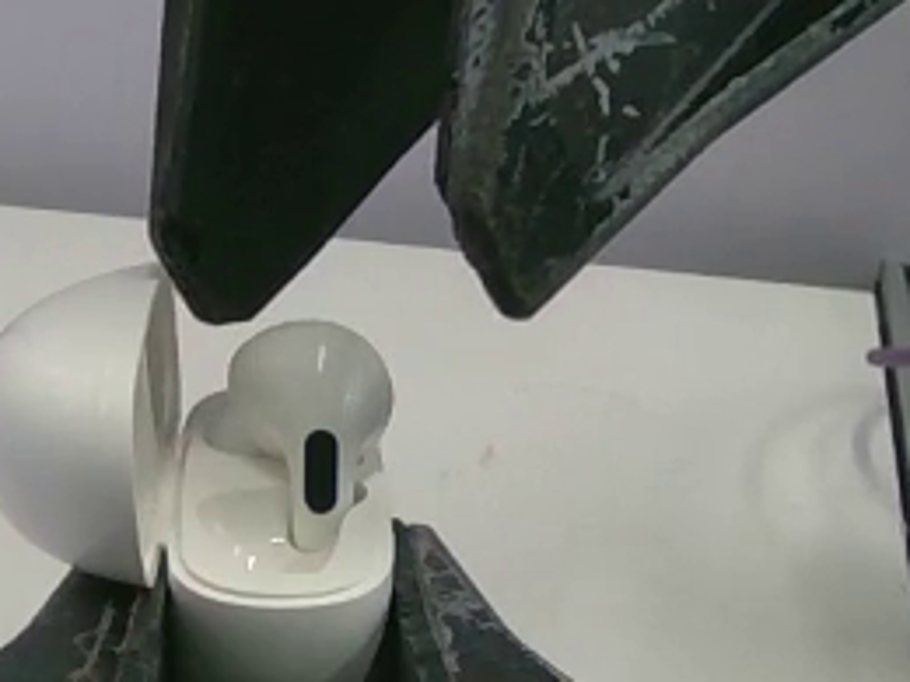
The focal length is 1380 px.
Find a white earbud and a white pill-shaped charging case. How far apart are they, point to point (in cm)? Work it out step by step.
White earbud: at (309, 386), depth ≈ 12.7 cm
White pill-shaped charging case: at (99, 473), depth ≈ 11.4 cm
Gap across the image ≈ 1.9 cm
Depth gap = 12.7 − 11.4 = 1.3 cm
Distance = √(gap across the image² + depth gap²) = √(1.9² + 1.3²) = 2.3 cm
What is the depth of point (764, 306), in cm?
70.3
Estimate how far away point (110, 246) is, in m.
0.787
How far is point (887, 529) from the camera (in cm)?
53.7
